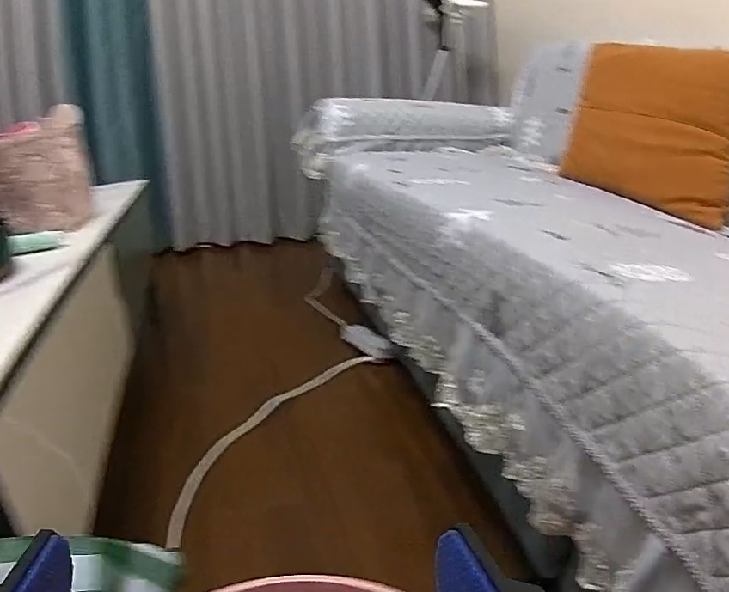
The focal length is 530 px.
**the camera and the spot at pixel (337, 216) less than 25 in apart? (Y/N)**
N

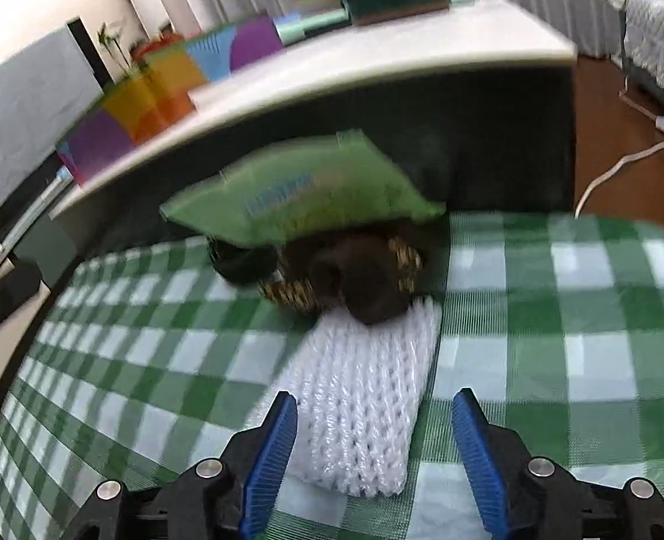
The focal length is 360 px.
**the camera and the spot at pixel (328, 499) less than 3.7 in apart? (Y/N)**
N

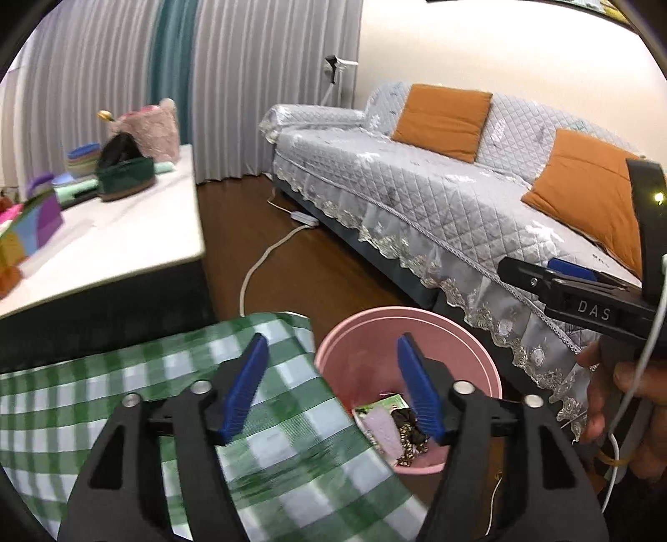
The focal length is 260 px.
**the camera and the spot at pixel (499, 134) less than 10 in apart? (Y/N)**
N

